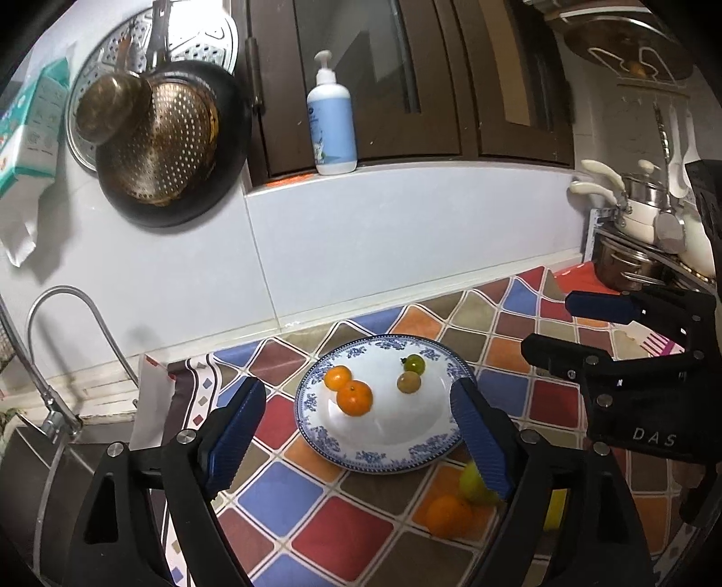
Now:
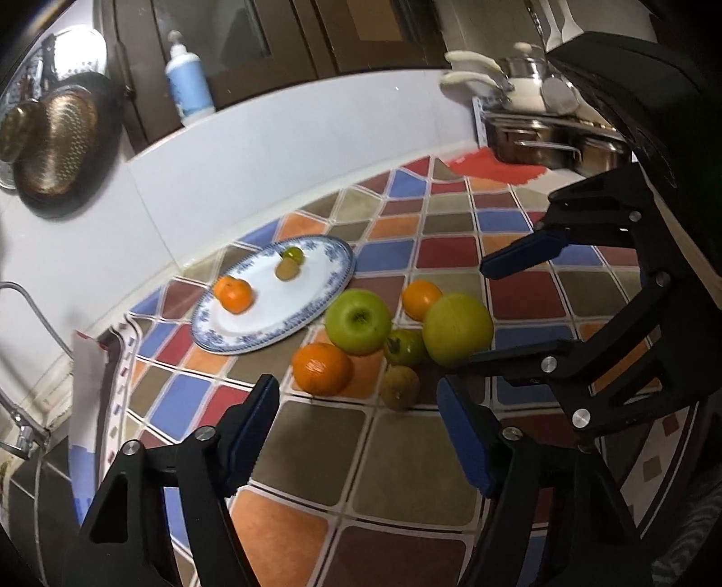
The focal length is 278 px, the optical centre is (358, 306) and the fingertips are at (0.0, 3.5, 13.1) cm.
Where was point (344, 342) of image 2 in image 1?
[467, 491]
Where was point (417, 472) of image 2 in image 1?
out of view
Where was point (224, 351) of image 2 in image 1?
[342, 463]
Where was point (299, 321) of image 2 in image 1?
[428, 458]
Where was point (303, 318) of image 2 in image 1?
[432, 455]
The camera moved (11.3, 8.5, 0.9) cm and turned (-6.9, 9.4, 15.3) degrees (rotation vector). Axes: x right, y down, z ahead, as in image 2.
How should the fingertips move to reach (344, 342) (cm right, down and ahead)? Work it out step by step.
In image 1: (467, 491)
Lens distortion: too large to triangulate
Estimated depth ~ 19.4 cm
Right of the camera = (x - centre x) * depth / focal length = (344 - 358) * 19.4 / 278 = -1.0 cm
Down from the camera = (y - centre y) * depth / focal length = (342 - 306) * 19.4 / 278 = 2.5 cm
From the fingertips = (right, down, depth) - fingertips = (-1.0, 2.5, 19.4) - (0.0, 3.5, 13.1) = (-1.0, -1.0, 6.3) cm
Would closing now pinch that exact spot? no
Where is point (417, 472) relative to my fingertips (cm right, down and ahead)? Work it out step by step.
In image 1: out of view, so can't triangulate
Estimated depth ~ 13.7 cm
Right of the camera ~ 3.4 cm
Down from the camera ~ 9.6 cm
From the fingertips = (right, down, depth) - fingertips = (3.4, 9.6, 13.7) - (0.0, 3.5, 13.1) = (3.4, 6.1, 0.6) cm
Would closing now pinch that exact spot? no
